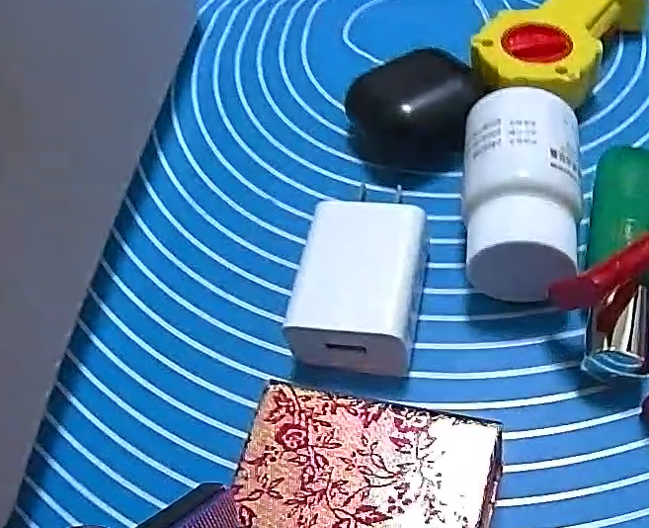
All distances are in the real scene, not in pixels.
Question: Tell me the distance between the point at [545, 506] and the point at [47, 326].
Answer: ~0.158 meters.

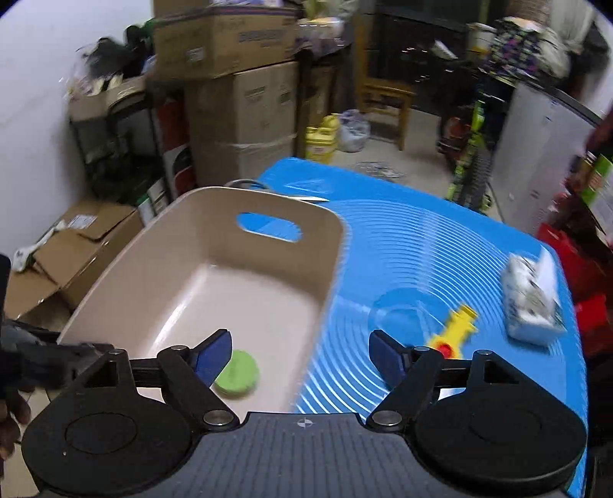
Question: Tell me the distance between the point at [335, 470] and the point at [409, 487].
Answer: ~0.014 meters.

